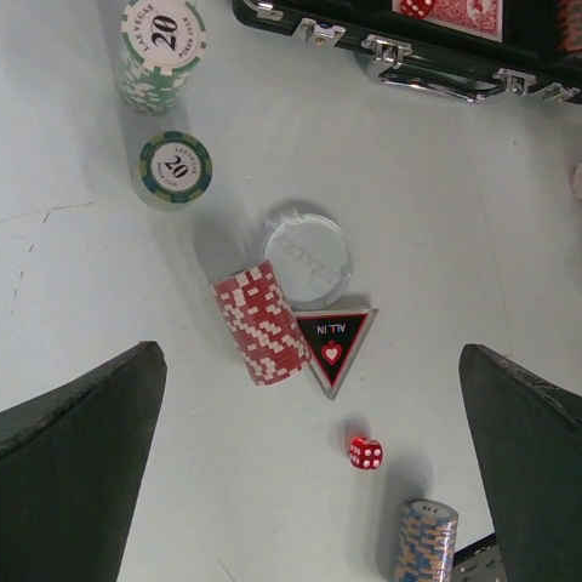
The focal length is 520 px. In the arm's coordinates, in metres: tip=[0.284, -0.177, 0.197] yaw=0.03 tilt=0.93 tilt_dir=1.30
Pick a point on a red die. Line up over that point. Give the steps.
Red die: at (366, 449)
Going straight down, the gripper lands at: (197, 318)
Error right in the picture ≈ 0.113 m
Error up in the picture ≈ -0.092 m
Picture right, in the arm's axes = (cos(yaw), sin(yaw)) = (cos(0.03), sin(0.03)) = (1.000, 0.030)
Picture up, in the arm's axes = (-sin(yaw), cos(yaw)) = (-0.030, 1.000)
Move = error right * picture right + error up * picture up = 0.113 * (1.000, 0.030) + (-0.092) * (-0.030, 1.000) = (0.116, -0.089) m
Goal = tip + move = (0.284, -0.177) + (0.116, -0.089) = (0.400, -0.266) m
Length of the move = sqrt(0.116^2 + (-0.089)^2) = 0.146 m
Lined up already (within 0.02 m)? 0.146 >= 0.02, so no
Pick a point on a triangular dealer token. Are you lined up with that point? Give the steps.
Triangular dealer token: at (335, 327)
Going straight down, the gripper lands at: (197, 318)
Error right in the picture ≈ 0.092 m
Error up in the picture ≈ -0.009 m
Picture right, in the arm's axes = (cos(yaw), sin(yaw)) = (cos(0.03), sin(0.03)) = (1.000, 0.030)
Picture up, in the arm's axes = (-sin(yaw), cos(yaw)) = (-0.030, 1.000)
Move = error right * picture right + error up * picture up = 0.092 * (1.000, 0.030) + (-0.009) * (-0.030, 1.000) = (0.092, -0.006) m
Goal = tip + move = (0.284, -0.177) + (0.092, -0.006) = (0.376, -0.183) m
Length of the move = sqrt(0.092^2 + (-0.006)^2) = 0.092 m
Lined up (within 0.02 m)? 0.092 >= 0.02, so no
